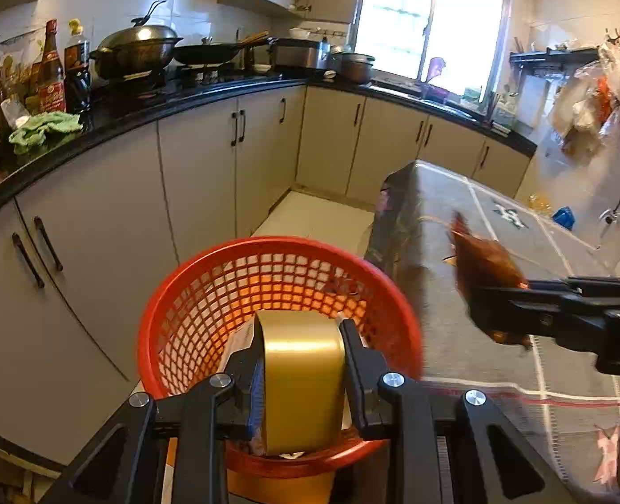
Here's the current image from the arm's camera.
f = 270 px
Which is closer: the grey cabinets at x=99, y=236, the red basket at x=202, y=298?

red basket

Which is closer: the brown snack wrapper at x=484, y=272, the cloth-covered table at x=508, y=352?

brown snack wrapper

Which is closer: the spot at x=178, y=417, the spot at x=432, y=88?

spot at x=178, y=417

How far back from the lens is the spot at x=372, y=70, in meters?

1.57

